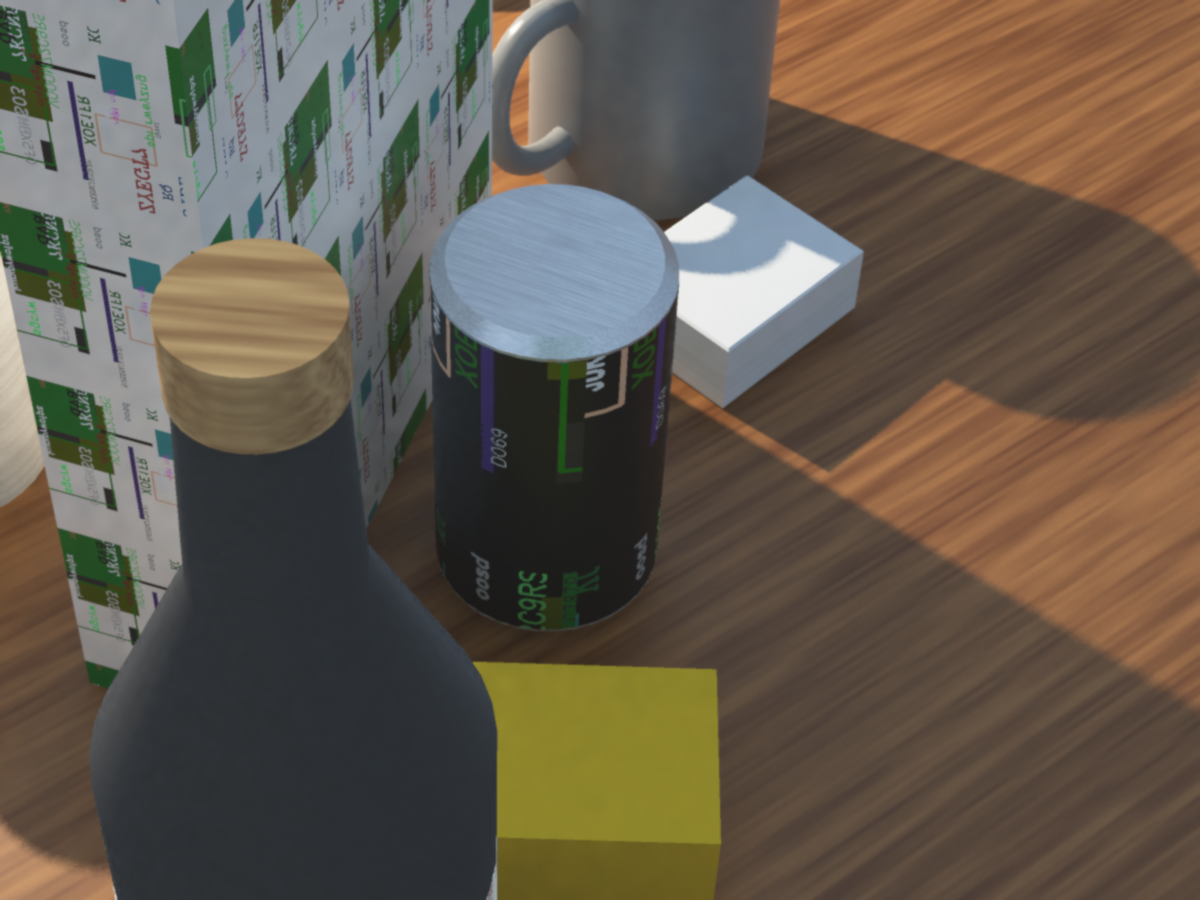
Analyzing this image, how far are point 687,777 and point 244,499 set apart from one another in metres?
0.272

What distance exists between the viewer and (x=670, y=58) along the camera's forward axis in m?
0.771

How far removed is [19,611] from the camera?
0.702 meters

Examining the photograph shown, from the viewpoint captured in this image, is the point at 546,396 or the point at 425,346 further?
the point at 425,346

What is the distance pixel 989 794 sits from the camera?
67.2 centimetres

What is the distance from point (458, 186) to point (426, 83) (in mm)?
64

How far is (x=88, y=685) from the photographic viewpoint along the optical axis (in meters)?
0.686

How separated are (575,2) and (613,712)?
0.813 ft

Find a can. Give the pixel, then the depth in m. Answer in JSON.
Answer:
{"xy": [550, 402], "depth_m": 0.626}

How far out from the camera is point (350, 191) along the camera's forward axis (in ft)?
2.059

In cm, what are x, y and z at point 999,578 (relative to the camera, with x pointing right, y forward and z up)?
(12.0, 72.3, -3.9)

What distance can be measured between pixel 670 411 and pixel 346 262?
0.518 feet

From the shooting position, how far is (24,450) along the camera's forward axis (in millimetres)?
724

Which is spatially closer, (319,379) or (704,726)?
(319,379)

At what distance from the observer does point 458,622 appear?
2.314 feet

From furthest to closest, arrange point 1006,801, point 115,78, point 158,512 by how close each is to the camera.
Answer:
point 1006,801 → point 158,512 → point 115,78

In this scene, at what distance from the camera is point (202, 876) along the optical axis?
0.425 m

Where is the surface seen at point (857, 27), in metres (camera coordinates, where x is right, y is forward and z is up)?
(0.096, 0.897, 0.157)
